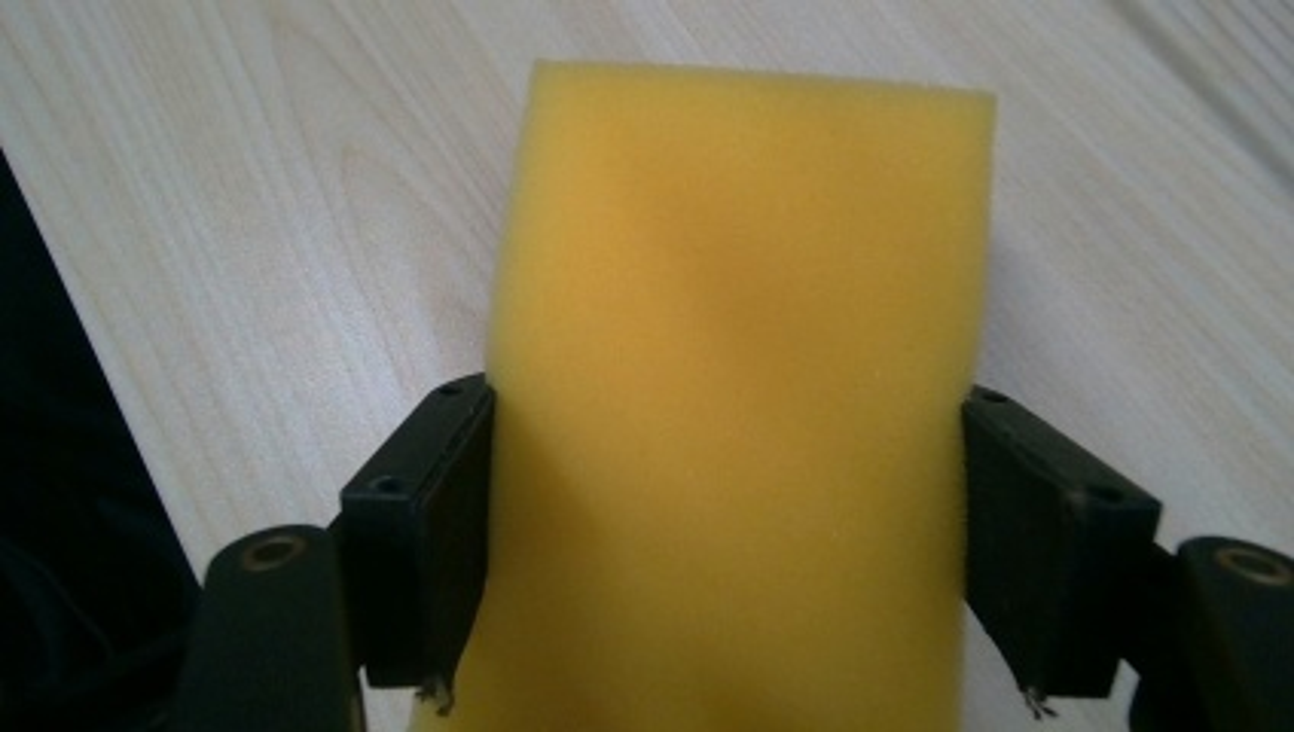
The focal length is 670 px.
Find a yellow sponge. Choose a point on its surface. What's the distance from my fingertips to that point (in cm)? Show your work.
Where the fingertips would meet: at (698, 404), depth ≈ 11.2 cm
Yellow sponge: at (740, 291), depth ≈ 8.1 cm
Ahead = object depth - fingertip depth = 8.1 - 11.2 = -3.1 cm
Right of the fingertips ≈ 0.3 cm
Down from the fingertips ≈ -1.6 cm
Total distance = √(ahead² + right² + down²) = √((-3.1)² + 0.3² + (-1.6)²) = 3.5 cm
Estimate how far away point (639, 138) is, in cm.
8.4
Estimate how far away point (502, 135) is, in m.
0.148
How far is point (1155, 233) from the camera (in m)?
0.132
